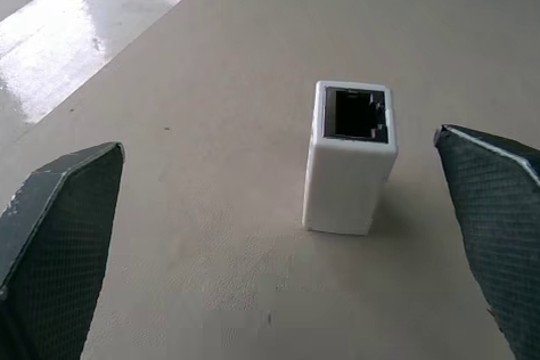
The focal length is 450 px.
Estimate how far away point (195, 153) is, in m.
0.14
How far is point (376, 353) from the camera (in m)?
0.10
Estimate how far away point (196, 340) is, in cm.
10.1
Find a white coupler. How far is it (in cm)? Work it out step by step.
Pixel: (351, 154)
Edges: (309, 153), (393, 163)
Size in the image = sqrt((393 - 309)^2 + (163 - 153)^2) = 85 px
Physical size ≈ 1.7 cm
Distance = focal length * physical size / size in the image = 450 * 1.7 / 85 = 9.0 cm
